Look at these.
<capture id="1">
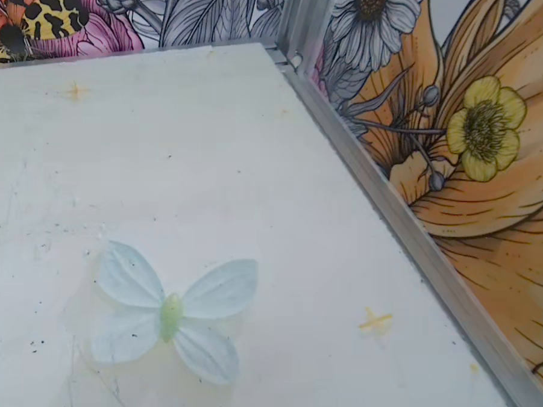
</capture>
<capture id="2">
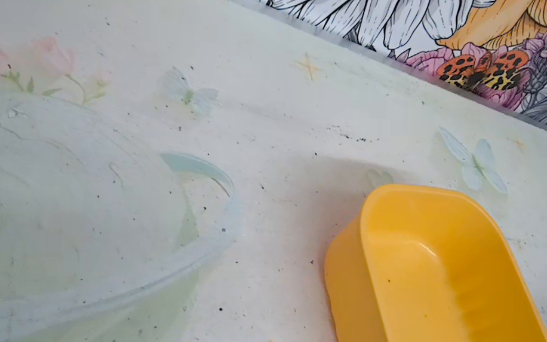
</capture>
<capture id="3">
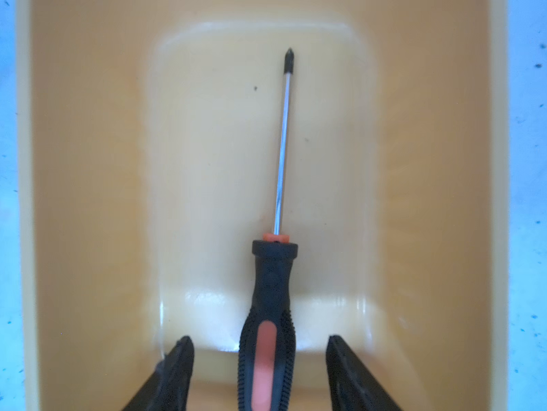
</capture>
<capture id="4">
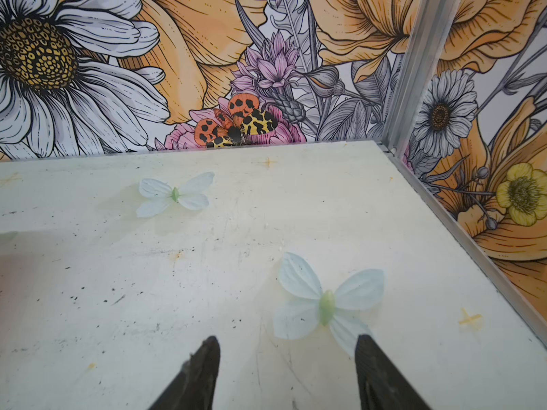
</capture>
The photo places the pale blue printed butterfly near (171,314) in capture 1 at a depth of 23 centimetres.
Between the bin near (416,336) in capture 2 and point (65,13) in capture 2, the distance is 36 centimetres.
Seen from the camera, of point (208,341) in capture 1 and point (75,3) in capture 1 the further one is point (75,3) in capture 1.
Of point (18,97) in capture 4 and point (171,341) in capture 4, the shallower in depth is point (171,341) in capture 4.
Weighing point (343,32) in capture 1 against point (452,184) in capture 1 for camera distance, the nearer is point (452,184) in capture 1.
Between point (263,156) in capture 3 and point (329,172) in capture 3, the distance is 4 centimetres.
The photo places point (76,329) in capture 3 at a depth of 9 centimetres.
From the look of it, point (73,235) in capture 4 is 27 centimetres from the camera.
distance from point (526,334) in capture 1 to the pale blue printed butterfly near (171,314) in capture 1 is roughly 25 centimetres
